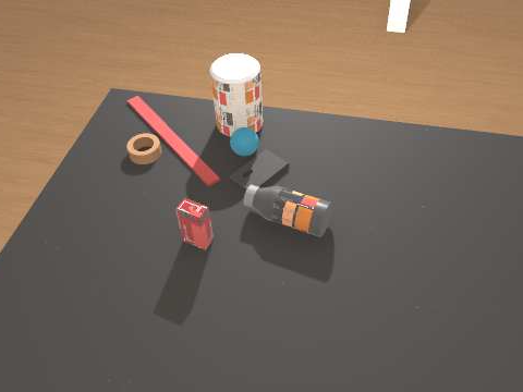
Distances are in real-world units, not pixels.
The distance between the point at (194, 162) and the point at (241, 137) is 81 mm.
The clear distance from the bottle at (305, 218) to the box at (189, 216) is 58 mm.
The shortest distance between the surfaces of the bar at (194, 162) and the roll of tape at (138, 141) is 12 mm.
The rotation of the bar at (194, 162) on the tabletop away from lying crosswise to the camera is 53°.
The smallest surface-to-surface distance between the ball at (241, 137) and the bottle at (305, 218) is 77 mm.
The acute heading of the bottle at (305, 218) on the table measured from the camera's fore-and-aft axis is 62°.
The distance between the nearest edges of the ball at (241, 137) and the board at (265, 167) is 7 mm.
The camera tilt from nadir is 43°.
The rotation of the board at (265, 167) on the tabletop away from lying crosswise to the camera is 46°.
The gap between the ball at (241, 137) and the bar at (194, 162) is 44 mm.
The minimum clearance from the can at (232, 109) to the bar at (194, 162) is 58 mm.
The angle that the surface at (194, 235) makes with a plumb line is 0°.
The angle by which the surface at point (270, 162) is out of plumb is 90°.
